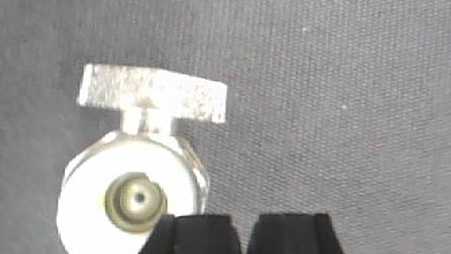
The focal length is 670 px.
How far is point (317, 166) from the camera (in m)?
0.272
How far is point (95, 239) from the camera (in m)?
0.183
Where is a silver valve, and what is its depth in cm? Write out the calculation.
Location: (142, 173)
Endpoints: (71, 162), (208, 188)
Apparent span = √((208 - 71)² + (188 - 162)²) = 139 px
Actual span ≈ 4.1 cm
Distance from the camera = focal length · actual span / apparent span = 670 · 4.1 / 139 = 19.8 cm
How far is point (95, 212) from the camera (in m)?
0.184
